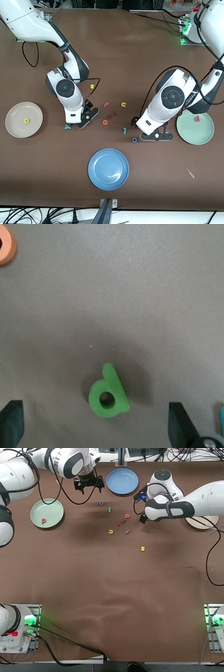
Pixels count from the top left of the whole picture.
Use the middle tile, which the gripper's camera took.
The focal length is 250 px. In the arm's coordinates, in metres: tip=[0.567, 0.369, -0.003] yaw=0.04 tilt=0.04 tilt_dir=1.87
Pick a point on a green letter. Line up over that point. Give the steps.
Green letter: at (107, 394)
Where the gripper would land: (98, 408)
Error right in the image ≈ 0.006 m
Error up in the image ≈ 0.009 m
Image right, in the arm's axes = (cos(yaw), sin(yaw)) = (cos(0.04), sin(0.04)) = (0.999, 0.040)
Image up, in the arm's axes = (-sin(yaw), cos(yaw)) = (-0.040, 0.999)
Move = error right * image right + error up * image up = 0.006 * (0.999, 0.040) + 0.009 * (-0.040, 0.999) = (0.006, 0.009) m
Goal = tip + move = (0.567, 0.369) + (0.006, 0.009) = (0.573, 0.378) m
Length of the move = sqrt(0.006^2 + 0.009^2) = 0.011 m
Already lined up (within 0.02 m)? 0.011 < 0.02, so yes
